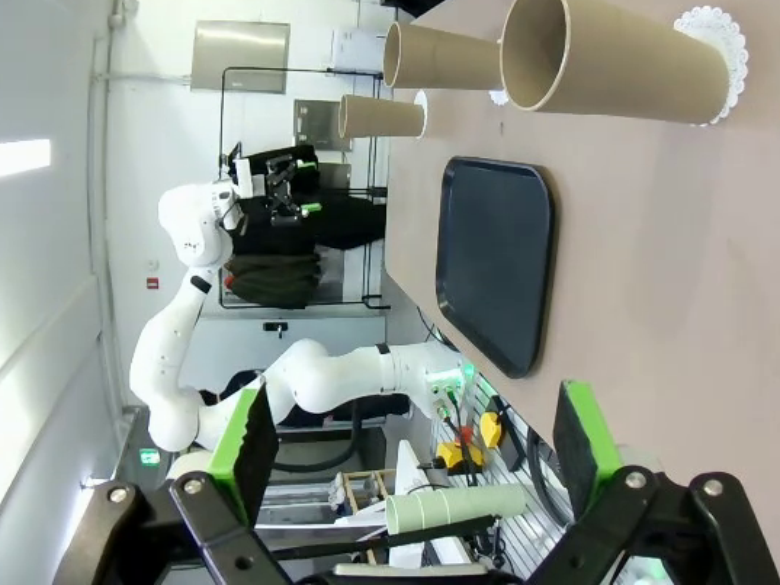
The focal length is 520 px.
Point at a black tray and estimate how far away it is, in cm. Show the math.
Pixel: (496, 203)
Endpoints: (486, 355), (502, 163)
Apparent size = √((502 - 486)² + (355 - 163)²) = 193 px
Actual size ≈ 26.5 cm
Depth = focal length × actual size / apparent size = 520 × 26.5 / 193 = 71.4 cm
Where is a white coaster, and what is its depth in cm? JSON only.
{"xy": [709, 25], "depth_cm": 33.0}
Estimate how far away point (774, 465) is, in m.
0.273
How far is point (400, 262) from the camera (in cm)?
116.5
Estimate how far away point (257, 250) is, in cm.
419.3
